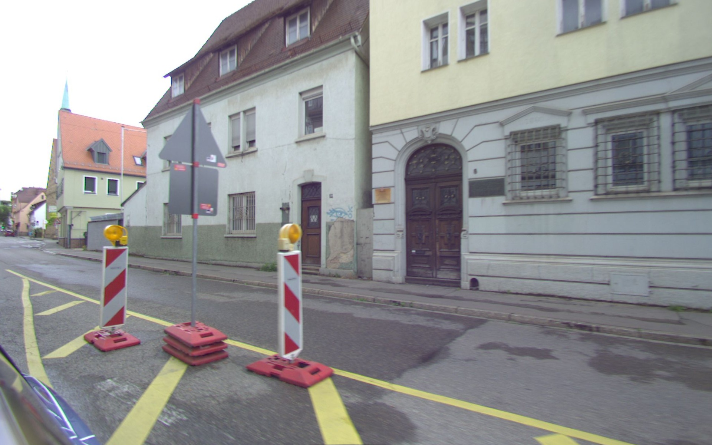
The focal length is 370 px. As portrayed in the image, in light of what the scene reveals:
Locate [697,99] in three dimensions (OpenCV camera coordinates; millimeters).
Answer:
(6286, -2139, 6697)

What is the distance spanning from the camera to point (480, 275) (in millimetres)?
8839

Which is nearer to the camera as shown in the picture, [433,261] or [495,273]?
[495,273]

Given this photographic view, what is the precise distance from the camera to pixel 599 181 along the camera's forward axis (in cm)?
759

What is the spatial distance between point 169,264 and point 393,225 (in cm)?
1045

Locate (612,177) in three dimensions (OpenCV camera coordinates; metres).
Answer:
(5.40, -0.89, 7.64)

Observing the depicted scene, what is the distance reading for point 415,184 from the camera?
406 inches

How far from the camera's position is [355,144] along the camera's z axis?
11.2m

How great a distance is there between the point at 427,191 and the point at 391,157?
1.38 meters

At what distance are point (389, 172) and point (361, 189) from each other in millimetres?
1239

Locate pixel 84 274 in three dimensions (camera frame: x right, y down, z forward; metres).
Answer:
(-9.14, 1.79, 12.72)

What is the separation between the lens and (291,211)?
41.8ft

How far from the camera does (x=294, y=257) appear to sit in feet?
41.2

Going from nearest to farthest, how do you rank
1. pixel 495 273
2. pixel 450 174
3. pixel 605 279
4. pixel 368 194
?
pixel 605 279 < pixel 495 273 < pixel 450 174 < pixel 368 194

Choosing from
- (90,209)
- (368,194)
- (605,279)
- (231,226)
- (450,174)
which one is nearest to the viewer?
(605,279)

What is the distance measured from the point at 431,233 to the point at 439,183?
1332 mm

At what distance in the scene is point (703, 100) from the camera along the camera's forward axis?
6698 millimetres

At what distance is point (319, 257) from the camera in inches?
480

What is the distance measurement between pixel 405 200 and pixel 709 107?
6.35m

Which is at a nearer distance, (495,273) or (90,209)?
(495,273)

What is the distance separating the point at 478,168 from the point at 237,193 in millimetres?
9718

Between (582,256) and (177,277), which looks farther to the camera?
(177,277)

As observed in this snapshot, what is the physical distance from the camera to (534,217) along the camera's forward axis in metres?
8.27
